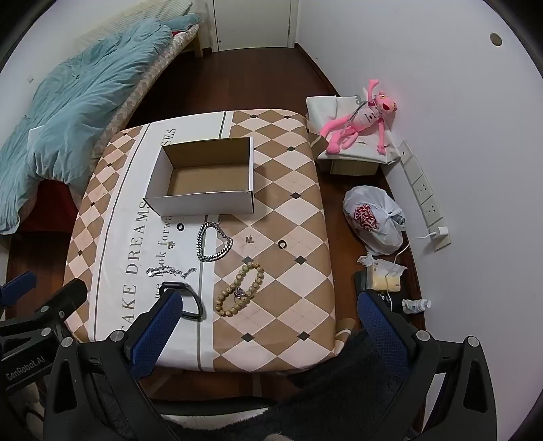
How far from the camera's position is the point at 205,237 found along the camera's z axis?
341 millimetres

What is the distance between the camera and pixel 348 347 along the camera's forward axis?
28.7 centimetres

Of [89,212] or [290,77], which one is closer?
[89,212]

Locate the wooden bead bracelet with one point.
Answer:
[241,290]

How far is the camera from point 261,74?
138.0 centimetres

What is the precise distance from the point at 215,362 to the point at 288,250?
0.701 ft

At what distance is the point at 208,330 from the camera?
0.282m

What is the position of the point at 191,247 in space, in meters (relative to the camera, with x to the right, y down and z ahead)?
(-0.131, 0.029, 0.333)

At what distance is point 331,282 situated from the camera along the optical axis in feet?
1.046

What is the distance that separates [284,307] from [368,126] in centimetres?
84.1

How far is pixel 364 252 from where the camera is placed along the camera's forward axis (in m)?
0.794

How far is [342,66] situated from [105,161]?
1.355m

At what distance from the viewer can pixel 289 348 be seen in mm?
274

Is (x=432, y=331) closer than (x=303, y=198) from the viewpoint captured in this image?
No

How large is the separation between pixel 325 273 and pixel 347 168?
640 millimetres

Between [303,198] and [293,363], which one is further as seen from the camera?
[303,198]

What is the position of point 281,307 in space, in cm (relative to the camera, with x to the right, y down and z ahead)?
(1.7, 11.6, 29.9)

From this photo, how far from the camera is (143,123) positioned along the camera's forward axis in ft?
3.676

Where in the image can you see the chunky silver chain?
(214, 243)
